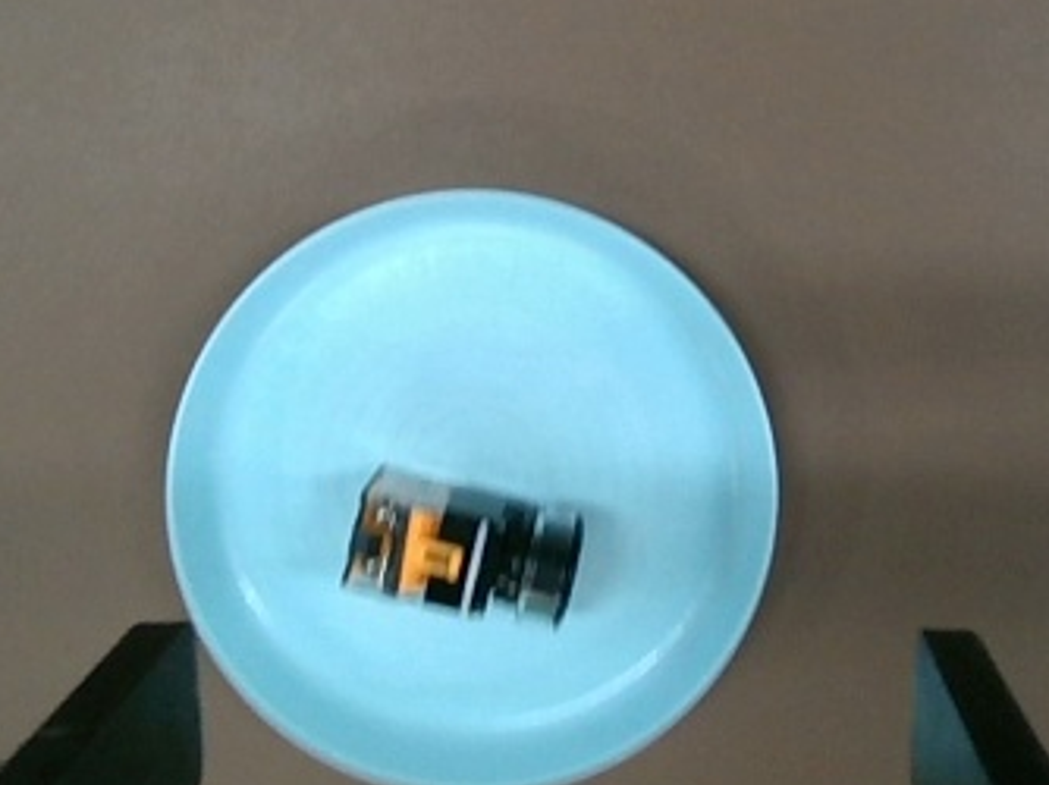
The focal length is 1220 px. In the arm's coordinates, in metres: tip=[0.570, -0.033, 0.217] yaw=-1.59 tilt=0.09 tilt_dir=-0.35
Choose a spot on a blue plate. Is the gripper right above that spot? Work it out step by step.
Blue plate: at (491, 340)
Going straight down, the gripper lands at: (580, 433)
Offset right in the picture ≈ -0.027 m
Offset up in the picture ≈ 0.029 m
Picture right, in the arm's axes = (cos(yaw), sin(yaw)) = (cos(-1.59), sin(-1.59)) = (-0.019, -1.000)
Picture up, in the arm's axes = (-sin(yaw), cos(yaw)) = (1.000, -0.019)
Move = offset right * picture right + offset up * picture up = -0.027 * (-0.019, -1.000) + 0.029 * (1.000, -0.019) = (0.030, 0.026) m
New position = tip + move = (0.570, -0.033) + (0.030, 0.026) = (0.600, -0.007) m
Length of the move = sqrt(0.030^2 + 0.026^2) = 0.040 m
Lined up (within 0.02 m)? 0.040 >= 0.02, so no
